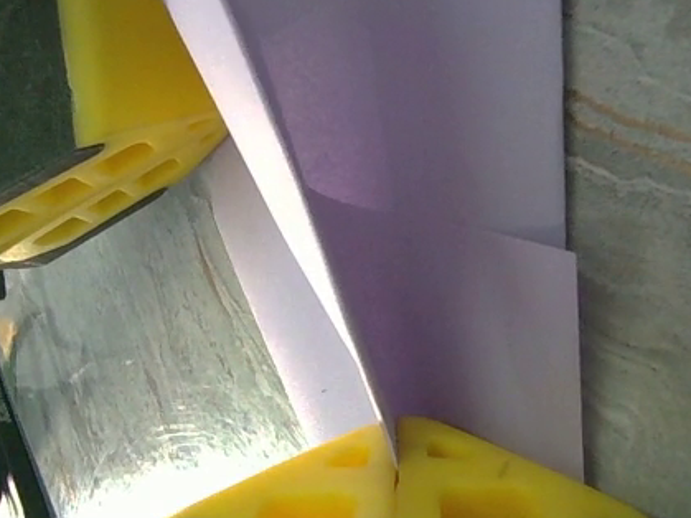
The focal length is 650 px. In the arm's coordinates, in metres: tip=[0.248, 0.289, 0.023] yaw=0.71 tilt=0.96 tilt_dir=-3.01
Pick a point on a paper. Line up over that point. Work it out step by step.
Paper: pixel (404, 28)
Where the gripper would land: (436, 441)
Offset right in the image ≈ 0.011 m (measured parallel to the ground, though from here the point appears left of the landing spot)
Offset up in the image ≈ 0.059 m
Image right, in the arm's axes = (cos(yaw), sin(yaw)) = (cos(0.71), sin(0.71)) = (0.758, 0.652)
Image up, in the arm's axes = (-sin(yaw), cos(yaw)) = (-0.652, 0.758)
Move = offset right · image right + offset up · image up = 0.011 · (0.758, 0.652) + 0.059 · (-0.652, 0.758) = (-0.030, 0.052) m
Target = tip + move = (0.248, 0.289) + (-0.030, 0.052) = (0.218, 0.341) m
Distance to move = √((-0.030)² + 0.052²) = 0.060 m
Lined up before the move (within 0.02 m)? 0.060 ≥ 0.02, so no
